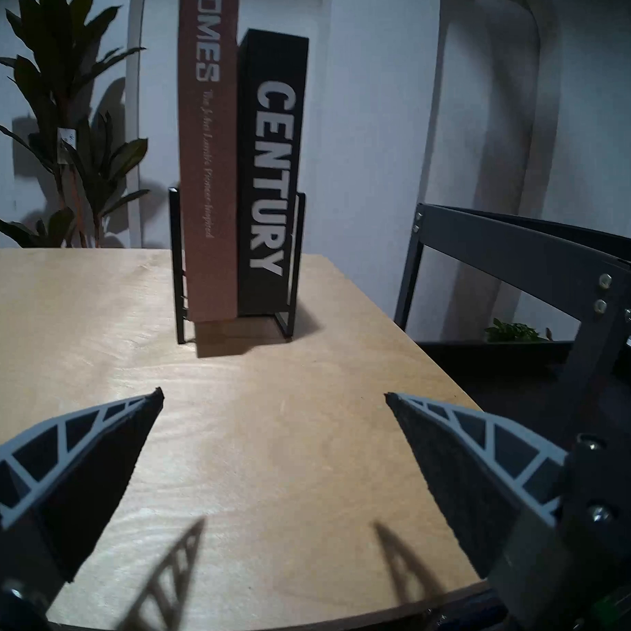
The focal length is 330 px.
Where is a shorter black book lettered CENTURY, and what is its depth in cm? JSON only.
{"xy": [272, 59], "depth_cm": 22.5}
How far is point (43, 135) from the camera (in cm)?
103.2
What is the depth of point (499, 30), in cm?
143.0
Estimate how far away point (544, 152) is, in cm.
156.7
